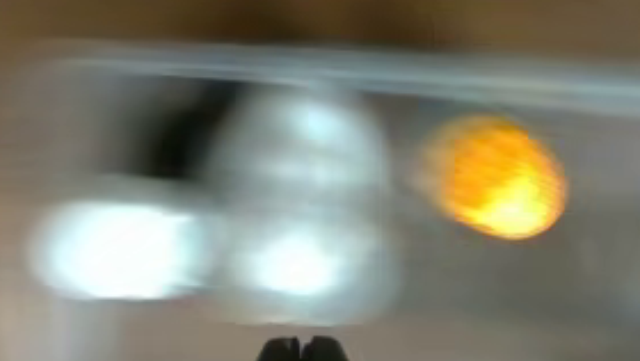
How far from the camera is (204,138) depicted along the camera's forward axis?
31.1 centimetres

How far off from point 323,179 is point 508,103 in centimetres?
8.3

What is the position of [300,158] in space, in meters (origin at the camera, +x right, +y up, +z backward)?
(-0.008, 0.010, -0.313)

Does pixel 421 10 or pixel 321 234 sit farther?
pixel 321 234

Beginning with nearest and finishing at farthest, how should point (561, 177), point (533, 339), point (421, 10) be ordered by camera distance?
point (421, 10) < point (561, 177) < point (533, 339)

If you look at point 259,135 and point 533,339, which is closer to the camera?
point 259,135

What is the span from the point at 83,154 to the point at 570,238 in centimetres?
21.1

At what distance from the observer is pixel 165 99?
306mm

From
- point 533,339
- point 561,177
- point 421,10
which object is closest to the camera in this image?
point 421,10

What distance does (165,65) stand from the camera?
0.30m

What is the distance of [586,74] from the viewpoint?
303 mm

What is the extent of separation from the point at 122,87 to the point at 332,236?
10.9cm

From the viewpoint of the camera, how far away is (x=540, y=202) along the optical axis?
26.6 cm

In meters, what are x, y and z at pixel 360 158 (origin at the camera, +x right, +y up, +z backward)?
(0.017, 0.010, -0.313)

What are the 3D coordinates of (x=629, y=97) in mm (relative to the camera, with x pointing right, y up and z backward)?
(128, 35, -306)

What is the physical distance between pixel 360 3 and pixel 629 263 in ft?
0.53

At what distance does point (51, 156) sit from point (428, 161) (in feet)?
0.52

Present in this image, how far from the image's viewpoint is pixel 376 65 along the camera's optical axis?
302mm

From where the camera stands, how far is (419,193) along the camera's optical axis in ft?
1.04

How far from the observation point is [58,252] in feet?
1.07

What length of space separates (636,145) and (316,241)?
0.14 meters

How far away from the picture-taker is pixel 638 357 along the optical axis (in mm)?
341
